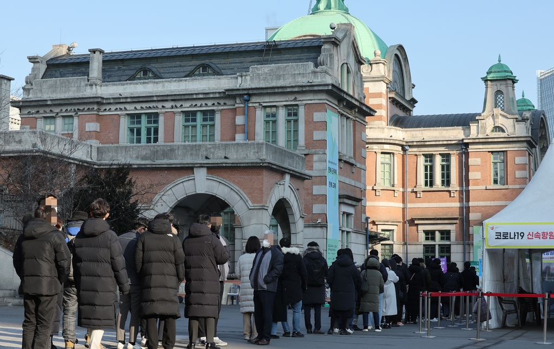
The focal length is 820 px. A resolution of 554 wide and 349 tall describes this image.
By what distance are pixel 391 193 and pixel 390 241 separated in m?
2.76

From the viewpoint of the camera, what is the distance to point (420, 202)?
155 feet

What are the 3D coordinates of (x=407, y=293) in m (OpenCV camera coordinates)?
(3.26, 2.97, 20.47)

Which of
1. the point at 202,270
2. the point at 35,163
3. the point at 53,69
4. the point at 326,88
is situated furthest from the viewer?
the point at 53,69

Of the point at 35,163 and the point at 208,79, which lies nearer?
the point at 35,163

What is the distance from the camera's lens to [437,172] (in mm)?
47281

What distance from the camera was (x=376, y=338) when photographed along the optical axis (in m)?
14.5

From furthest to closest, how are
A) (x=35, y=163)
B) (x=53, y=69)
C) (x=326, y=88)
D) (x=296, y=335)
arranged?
(x=53, y=69)
(x=326, y=88)
(x=35, y=163)
(x=296, y=335)

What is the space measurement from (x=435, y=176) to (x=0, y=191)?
29.3m

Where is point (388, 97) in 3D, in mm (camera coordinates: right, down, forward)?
(6538, -4533, 48281)

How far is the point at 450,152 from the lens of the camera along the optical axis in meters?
46.9

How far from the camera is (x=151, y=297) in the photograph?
9.74m

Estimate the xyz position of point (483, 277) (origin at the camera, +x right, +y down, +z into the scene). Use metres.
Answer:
(4.13, 2.04, 16.38)

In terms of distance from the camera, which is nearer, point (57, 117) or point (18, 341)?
point (18, 341)

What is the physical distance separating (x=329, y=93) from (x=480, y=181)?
55.6 feet

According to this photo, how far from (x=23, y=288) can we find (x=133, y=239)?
2.30 m

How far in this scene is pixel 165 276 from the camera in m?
9.84

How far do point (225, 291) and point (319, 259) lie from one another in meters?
10.1

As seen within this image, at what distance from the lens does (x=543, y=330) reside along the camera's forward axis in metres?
15.8

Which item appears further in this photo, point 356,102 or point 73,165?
point 356,102

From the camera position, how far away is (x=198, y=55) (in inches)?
1415

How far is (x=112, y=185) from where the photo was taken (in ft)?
77.5

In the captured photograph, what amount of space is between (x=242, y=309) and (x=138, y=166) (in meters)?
12.4
